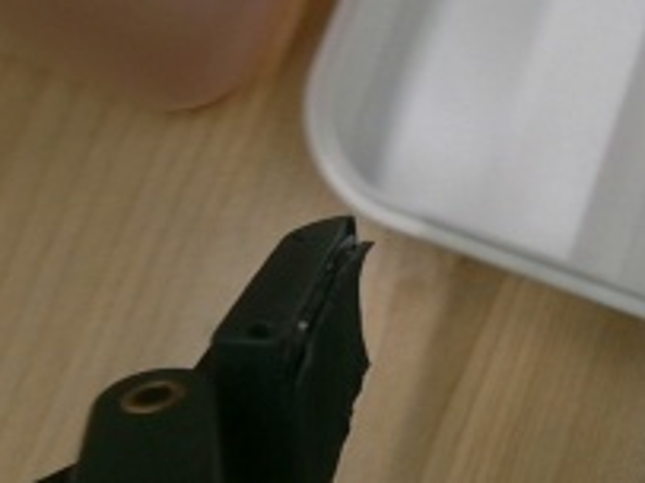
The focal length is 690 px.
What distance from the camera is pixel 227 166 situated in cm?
17.6

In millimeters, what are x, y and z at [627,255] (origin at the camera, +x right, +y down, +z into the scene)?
(72, 3, 154)

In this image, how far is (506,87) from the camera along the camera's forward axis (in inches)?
6.48

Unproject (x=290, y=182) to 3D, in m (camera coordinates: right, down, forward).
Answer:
(-0.007, -0.014, 0.172)

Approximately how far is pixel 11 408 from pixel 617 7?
0.176 meters

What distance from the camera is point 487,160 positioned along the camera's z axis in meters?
0.164

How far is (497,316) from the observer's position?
160 mm

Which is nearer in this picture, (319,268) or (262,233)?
(319,268)

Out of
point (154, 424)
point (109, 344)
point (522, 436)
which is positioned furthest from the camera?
point (109, 344)

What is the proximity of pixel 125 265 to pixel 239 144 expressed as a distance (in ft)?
0.131

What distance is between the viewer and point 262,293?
0.083 meters

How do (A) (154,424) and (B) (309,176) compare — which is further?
(B) (309,176)

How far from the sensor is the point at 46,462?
0.177m

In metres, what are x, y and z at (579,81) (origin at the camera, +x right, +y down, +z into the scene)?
(0.063, -0.040, 0.161)

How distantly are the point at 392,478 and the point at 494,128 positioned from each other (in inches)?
3.41

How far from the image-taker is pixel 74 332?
0.587 ft

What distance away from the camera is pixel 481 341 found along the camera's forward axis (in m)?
0.160

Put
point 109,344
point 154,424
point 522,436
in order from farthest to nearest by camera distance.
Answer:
point 109,344 > point 522,436 > point 154,424

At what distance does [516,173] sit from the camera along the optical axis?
0.531 ft

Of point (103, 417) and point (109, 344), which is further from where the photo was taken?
point (109, 344)

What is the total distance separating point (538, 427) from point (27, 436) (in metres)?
0.120

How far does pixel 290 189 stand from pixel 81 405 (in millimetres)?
71

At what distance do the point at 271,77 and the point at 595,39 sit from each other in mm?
81
